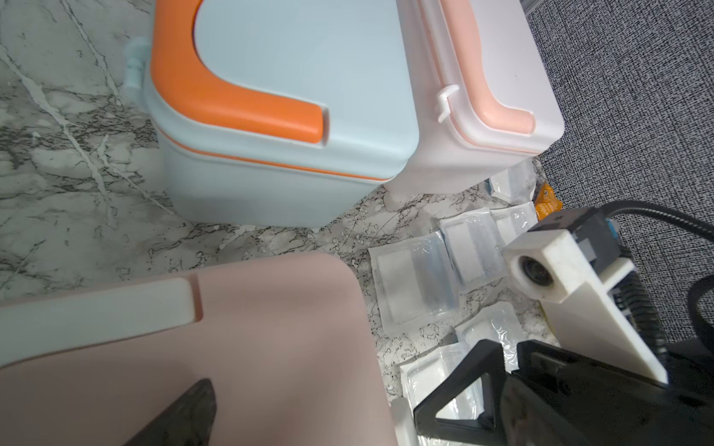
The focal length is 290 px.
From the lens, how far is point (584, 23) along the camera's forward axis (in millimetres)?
594

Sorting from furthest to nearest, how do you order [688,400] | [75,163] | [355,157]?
[75,163]
[355,157]
[688,400]

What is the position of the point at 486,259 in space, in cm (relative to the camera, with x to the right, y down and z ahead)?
(18.6, 5.0, 41.7)

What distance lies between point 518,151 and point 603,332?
0.688ft

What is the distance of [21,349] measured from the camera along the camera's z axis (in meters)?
0.072

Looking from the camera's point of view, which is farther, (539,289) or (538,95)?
(538,95)

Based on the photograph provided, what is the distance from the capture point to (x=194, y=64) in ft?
0.413

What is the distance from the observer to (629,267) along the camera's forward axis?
0.468 ft

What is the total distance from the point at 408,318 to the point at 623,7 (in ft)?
2.209

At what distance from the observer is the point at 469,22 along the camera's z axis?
26.3cm

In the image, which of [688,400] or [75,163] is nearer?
[688,400]

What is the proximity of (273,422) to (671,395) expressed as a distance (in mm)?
147

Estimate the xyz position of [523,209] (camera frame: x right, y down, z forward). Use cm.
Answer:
(27.4, -2.0, 48.3)

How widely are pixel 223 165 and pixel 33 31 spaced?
0.733ft

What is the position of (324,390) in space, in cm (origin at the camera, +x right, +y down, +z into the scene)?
(-1.2, 6.0, 10.7)

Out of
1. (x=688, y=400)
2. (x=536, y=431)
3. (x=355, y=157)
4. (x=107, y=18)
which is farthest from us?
(x=107, y=18)

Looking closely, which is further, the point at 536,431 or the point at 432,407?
the point at 432,407

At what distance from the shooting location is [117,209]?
8.62 inches

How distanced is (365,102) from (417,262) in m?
0.228

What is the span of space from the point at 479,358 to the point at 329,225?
0.180 metres

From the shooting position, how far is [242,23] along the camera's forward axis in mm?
142

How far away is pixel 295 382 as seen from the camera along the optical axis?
0.103 metres

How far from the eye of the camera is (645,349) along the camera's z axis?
0.403 ft
